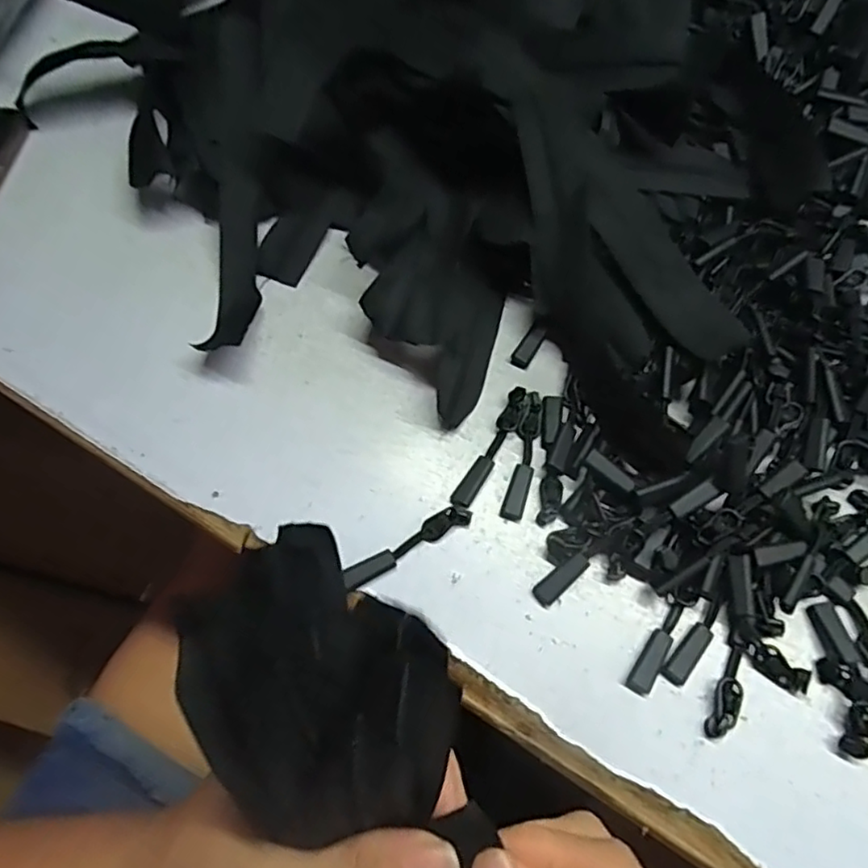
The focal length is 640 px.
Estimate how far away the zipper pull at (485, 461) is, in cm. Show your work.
Edges: (525, 389), (456, 509)
Physical size ≈ 6.1 cm
Size in the image = √((525 − 456)² + (509 − 389)²) = 138 px
Distance from the camera = focal length × physical size / size in the image = 640 × 6.1 / 138 = 28.3 cm
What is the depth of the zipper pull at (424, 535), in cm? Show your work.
Edges: (344, 583), (468, 510)
Physical size ≈ 6.0 cm
Size in the image = √((468 − 344)² + (583 − 510)²) = 144 px
Distance from the camera = focal length × physical size / size in the image = 640 × 6.0 / 144 = 26.7 cm
